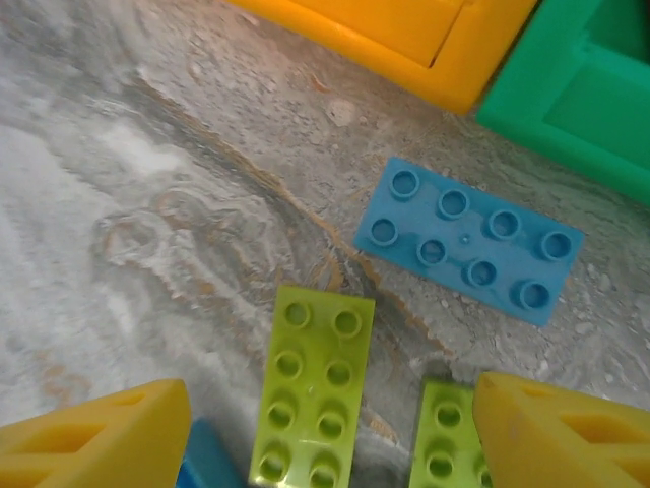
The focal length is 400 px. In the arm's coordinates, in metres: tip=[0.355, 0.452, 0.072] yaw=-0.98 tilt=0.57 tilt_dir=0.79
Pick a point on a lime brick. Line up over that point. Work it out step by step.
Lime brick: at (313, 391)
Spot straight below the gripper: (342, 370)
Offset right in the picture ≈ -0.010 m
Offset up in the picture ≈ -0.006 m
Picture right, in the arm's axes = (cos(yaw), sin(yaw)) = (cos(-0.98), sin(-0.98)) = (0.557, -0.830)
Picture up, in the arm's axes = (-sin(yaw), cos(yaw)) = (0.830, 0.557)
Move = offset right × picture right + offset up × picture up = -0.010 × (0.557, -0.830) + (-0.006) × (0.830, 0.557) = (-0.011, 0.005) m
New position = tip + move = (0.355, 0.452) + (-0.011, 0.005) = (0.344, 0.457) m
Distance to move = √((-0.011)² + 0.005²) = 0.012 m
Lined up to begin with (within 0.02 m)? 0.012 < 0.02, so yes
